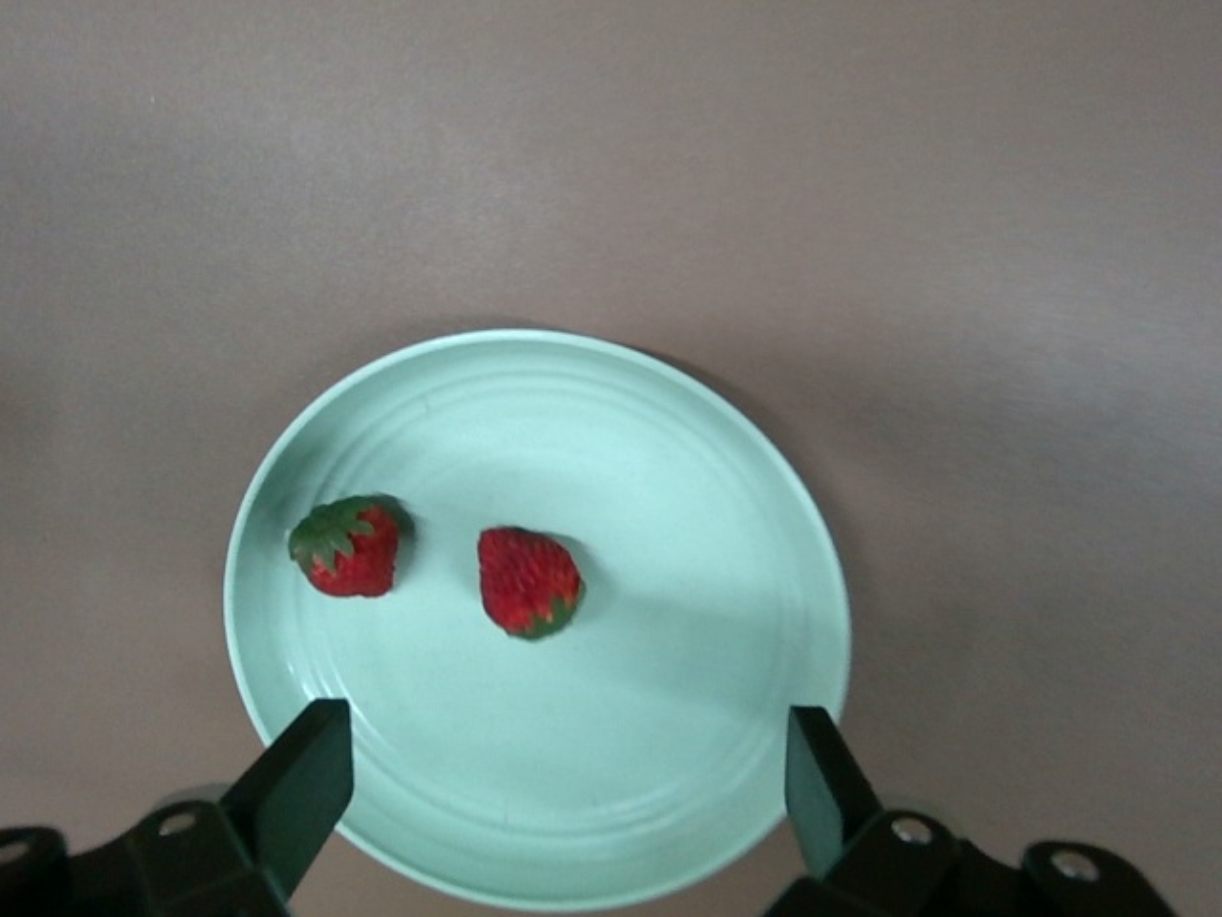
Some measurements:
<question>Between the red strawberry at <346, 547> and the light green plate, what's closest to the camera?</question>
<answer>the red strawberry</answer>
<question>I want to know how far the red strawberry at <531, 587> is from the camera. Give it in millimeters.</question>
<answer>~224 mm</answer>
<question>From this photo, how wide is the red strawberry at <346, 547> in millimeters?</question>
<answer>~32 mm</answer>
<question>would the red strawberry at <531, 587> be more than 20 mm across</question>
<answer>yes</answer>
